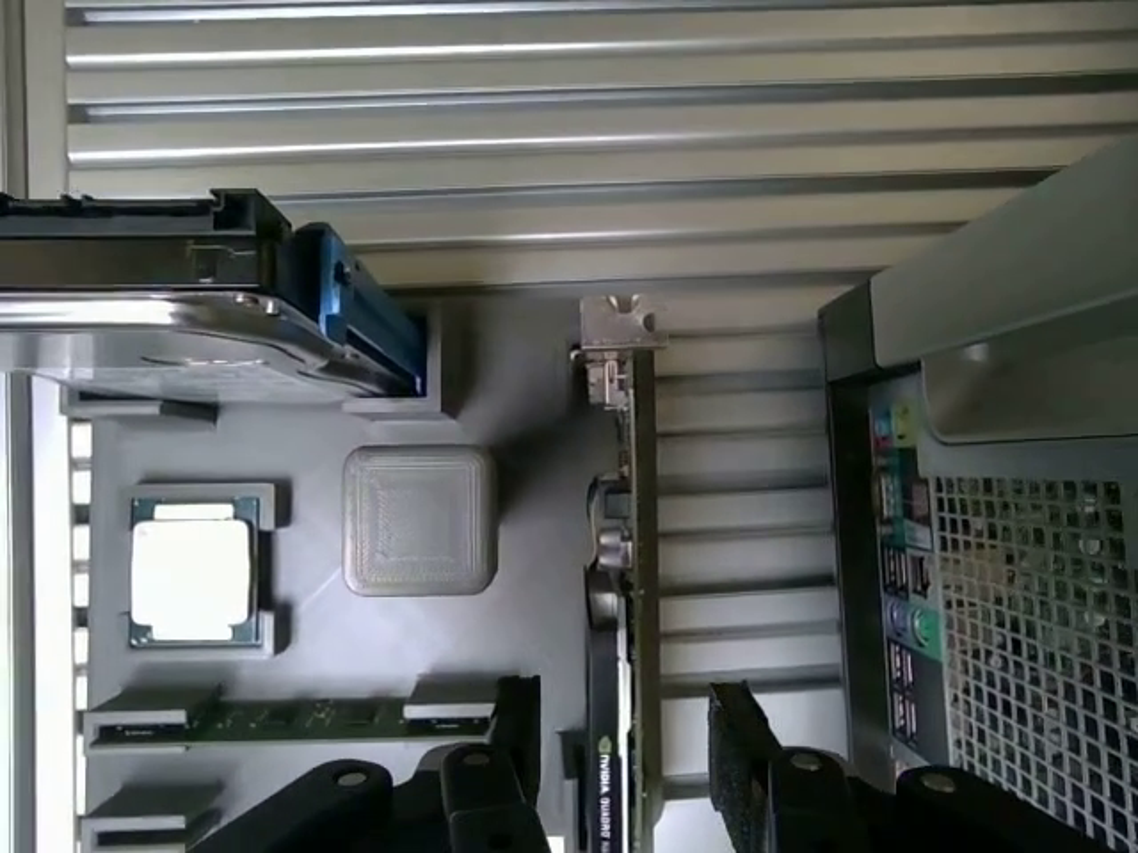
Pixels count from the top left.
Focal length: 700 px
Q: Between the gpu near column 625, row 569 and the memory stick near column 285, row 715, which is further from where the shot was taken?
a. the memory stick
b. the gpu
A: a. the memory stick
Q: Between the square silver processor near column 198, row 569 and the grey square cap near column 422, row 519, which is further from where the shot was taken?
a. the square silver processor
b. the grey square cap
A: a. the square silver processor
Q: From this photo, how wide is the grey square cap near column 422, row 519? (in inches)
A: 1.1in
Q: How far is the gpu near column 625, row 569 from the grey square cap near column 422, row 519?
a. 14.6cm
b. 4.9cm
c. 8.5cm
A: c. 8.5cm
